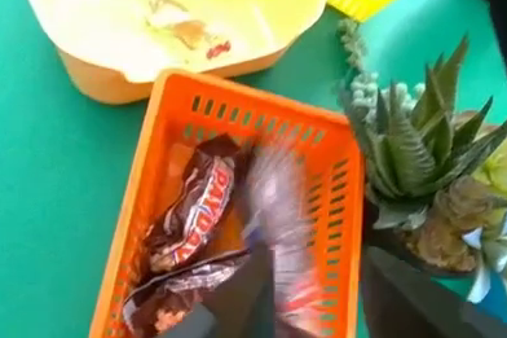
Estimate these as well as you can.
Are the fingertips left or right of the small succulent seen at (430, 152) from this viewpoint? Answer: Left.
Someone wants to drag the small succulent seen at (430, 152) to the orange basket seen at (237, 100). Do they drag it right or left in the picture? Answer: Left.
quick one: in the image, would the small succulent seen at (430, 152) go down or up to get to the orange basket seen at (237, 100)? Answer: Up.
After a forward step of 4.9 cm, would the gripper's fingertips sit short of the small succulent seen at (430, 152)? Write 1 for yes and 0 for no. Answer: 1
